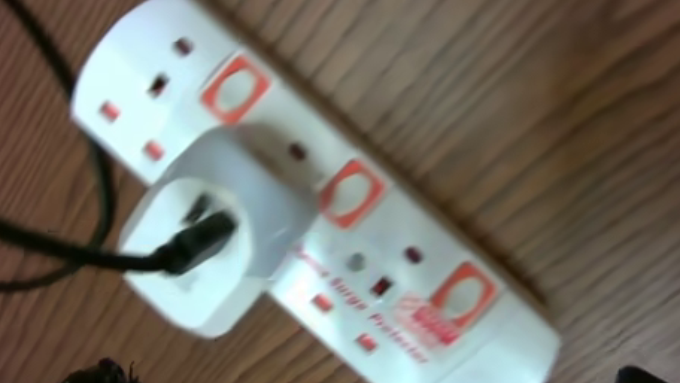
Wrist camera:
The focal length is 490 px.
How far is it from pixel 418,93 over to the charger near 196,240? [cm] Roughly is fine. 10 cm
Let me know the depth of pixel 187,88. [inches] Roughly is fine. 7 in
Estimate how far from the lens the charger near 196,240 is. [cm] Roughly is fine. 13 cm
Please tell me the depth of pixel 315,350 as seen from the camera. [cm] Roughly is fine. 22 cm
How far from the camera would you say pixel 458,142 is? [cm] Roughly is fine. 18 cm
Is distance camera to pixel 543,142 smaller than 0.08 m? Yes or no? no
